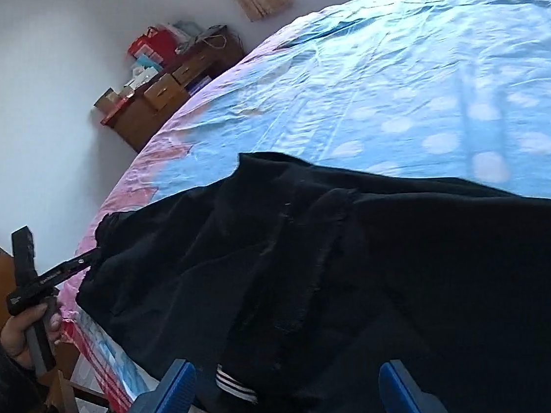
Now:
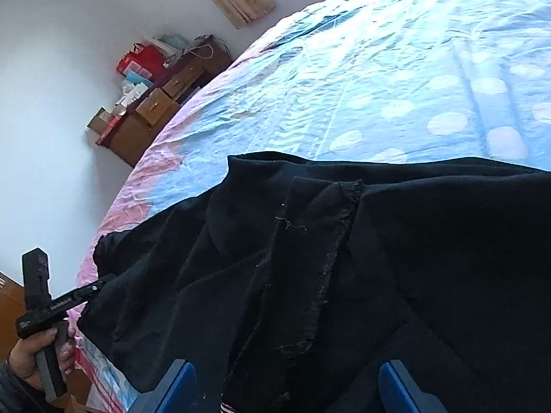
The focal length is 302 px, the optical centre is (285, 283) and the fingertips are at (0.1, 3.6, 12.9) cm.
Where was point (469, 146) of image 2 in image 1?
[456, 166]
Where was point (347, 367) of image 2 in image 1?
[334, 345]
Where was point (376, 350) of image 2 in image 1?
[359, 335]
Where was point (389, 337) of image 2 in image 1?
[371, 326]
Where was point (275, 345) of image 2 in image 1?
[271, 322]
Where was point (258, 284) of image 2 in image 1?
[260, 270]
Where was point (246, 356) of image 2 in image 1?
[246, 332]
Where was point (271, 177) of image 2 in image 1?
[277, 177]
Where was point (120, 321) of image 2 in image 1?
[121, 297]
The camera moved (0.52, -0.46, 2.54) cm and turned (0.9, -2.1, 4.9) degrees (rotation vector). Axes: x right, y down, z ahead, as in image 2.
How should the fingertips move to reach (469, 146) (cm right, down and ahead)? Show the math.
Same point in image 1: (456, 166)
Lens distortion: too large to triangulate
Depth ≈ 14.9 cm
Right of the camera ≈ 11.5 cm
Down from the camera ≈ -8.6 cm
Offset = (right, down, depth) - fingertips = (11.5, -8.6, 14.9) - (0.1, 3.6, 12.9) = (11.4, -12.2, 2.0) cm
If I closed now, would that point be between the fingertips? no
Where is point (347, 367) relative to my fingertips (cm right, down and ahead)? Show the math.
Same point in image 1: (334, 345)
Lens distortion: too large to triangulate
Depth ≈ 13.2 cm
Right of the camera ≈ 2.8 cm
Down from the camera ≈ 3.9 cm
Offset = (right, down, depth) - fingertips = (2.8, 3.9, 13.2) - (0.1, 3.6, 12.9) = (2.7, 0.3, 0.3) cm
If I closed now, would that point be between the fingertips? maybe
